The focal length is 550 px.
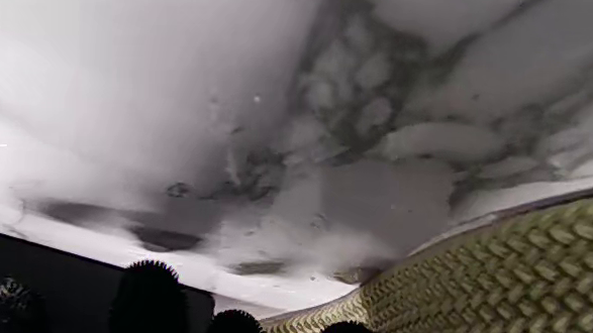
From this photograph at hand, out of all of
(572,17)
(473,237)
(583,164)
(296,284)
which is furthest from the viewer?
(296,284)

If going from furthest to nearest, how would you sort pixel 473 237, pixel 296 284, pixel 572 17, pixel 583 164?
pixel 296 284 > pixel 473 237 > pixel 583 164 > pixel 572 17

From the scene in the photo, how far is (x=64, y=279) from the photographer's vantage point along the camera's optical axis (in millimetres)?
165

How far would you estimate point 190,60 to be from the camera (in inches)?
3.31

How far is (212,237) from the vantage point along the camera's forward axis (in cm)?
15.3

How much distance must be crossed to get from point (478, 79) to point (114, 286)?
13.6 centimetres

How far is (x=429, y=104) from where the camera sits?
0.304 ft

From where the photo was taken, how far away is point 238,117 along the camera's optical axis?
0.322 feet

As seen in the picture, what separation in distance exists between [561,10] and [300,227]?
84 mm

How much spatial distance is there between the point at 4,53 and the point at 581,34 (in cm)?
8.3

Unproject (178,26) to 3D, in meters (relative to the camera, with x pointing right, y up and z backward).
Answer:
(-0.017, 0.019, -0.078)

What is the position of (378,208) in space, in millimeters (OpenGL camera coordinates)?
(19, -10, -130)

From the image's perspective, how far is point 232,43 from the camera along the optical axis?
0.081m

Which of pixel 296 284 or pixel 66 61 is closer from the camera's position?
pixel 66 61

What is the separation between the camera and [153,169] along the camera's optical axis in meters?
0.116

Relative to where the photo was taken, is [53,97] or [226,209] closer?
[53,97]

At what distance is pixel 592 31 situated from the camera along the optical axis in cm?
7.7

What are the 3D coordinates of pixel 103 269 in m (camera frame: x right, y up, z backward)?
(-0.063, -0.034, -0.175)

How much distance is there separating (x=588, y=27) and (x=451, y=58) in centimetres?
1.7

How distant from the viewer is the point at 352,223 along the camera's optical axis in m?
0.139

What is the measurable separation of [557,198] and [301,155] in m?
0.051

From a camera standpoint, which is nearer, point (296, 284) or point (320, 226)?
point (320, 226)

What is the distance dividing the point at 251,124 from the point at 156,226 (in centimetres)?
6.0
